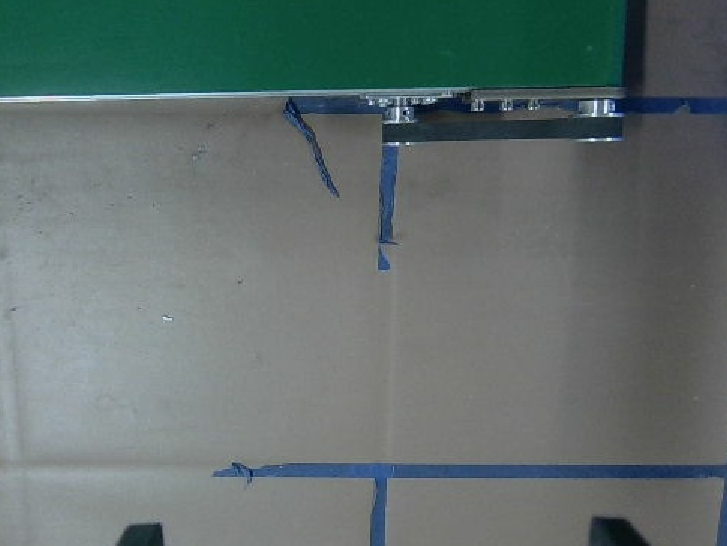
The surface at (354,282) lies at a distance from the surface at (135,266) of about 142 mm.
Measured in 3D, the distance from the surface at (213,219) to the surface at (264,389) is 117 mm.
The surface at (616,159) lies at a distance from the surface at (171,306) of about 297 mm.
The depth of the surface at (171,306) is 448 mm.
